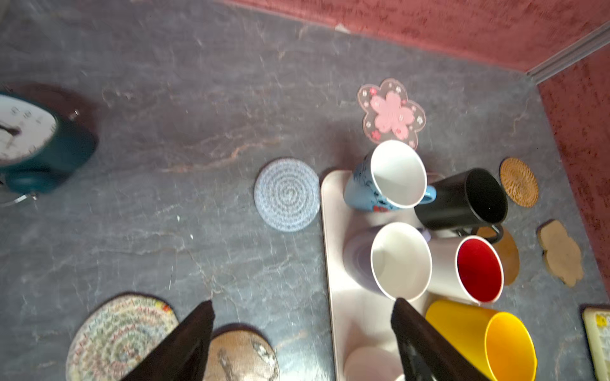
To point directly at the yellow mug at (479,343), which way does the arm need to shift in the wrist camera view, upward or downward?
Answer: Down
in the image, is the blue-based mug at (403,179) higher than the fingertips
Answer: Yes
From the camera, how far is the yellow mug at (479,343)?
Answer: 251 mm
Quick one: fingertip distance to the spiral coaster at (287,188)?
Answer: 245 mm
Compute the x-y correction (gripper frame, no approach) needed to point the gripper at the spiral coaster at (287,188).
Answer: 24 mm left, 62 mm down
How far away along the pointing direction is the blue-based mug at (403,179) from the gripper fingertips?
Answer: 211 mm
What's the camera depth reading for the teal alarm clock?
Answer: 223 mm
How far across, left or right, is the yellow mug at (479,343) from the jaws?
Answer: 209 mm right
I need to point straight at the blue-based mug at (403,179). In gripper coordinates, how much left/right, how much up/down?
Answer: 141 mm right, 36 mm down
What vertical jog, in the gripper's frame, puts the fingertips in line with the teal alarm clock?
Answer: 25 mm up
